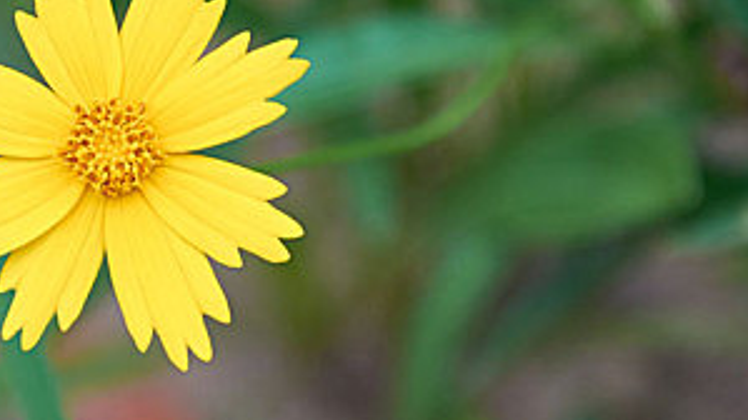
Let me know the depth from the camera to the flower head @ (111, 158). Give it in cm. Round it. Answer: Close to 21 cm.
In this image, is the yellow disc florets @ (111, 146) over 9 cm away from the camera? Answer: yes
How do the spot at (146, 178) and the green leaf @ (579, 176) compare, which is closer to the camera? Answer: The spot at (146, 178), by the look of it.
